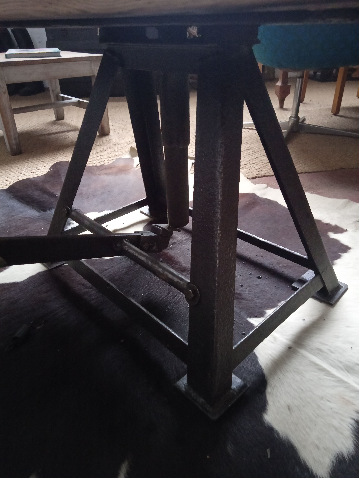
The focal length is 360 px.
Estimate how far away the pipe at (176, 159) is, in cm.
75.1
